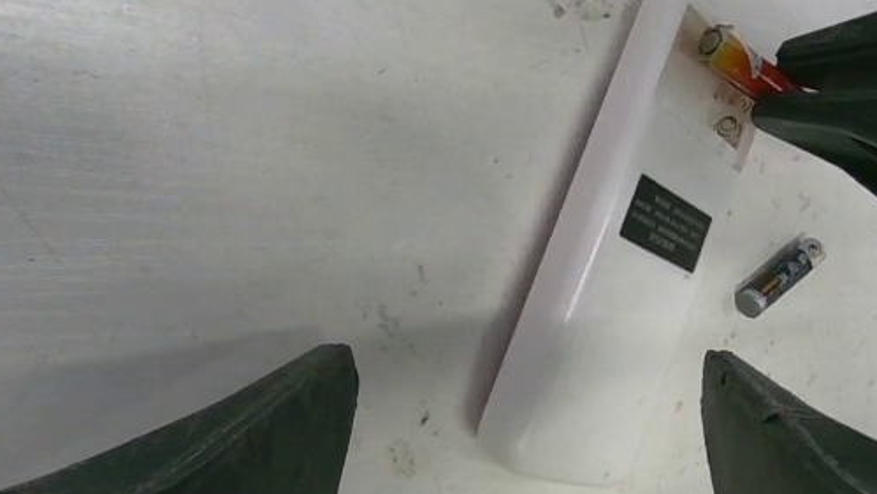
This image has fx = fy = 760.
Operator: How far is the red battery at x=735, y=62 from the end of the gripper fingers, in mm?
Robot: 108 mm
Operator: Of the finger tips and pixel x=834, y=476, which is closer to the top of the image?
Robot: the finger tips
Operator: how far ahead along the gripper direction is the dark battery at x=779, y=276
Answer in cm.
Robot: 8.7 cm
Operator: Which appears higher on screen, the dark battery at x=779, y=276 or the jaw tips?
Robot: the dark battery at x=779, y=276
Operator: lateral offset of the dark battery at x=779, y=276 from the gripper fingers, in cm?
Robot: right 8.3 cm
